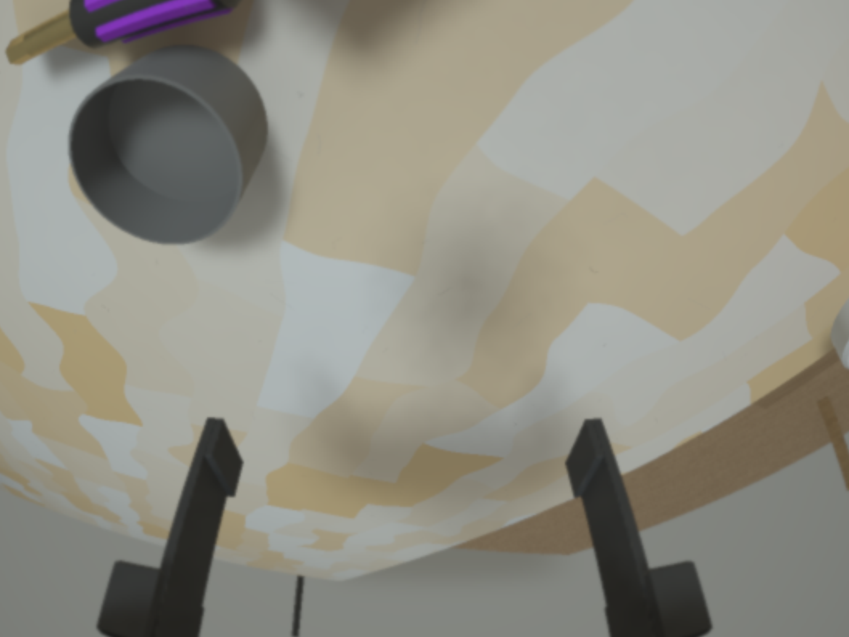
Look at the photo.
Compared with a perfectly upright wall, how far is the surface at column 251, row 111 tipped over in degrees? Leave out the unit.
2

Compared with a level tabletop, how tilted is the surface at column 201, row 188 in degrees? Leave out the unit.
0

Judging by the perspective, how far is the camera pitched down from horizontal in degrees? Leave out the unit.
41

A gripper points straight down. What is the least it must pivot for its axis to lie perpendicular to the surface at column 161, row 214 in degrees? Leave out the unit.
89

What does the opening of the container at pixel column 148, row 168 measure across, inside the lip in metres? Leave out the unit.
0.056

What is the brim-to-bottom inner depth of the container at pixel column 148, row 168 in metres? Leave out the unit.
0.022

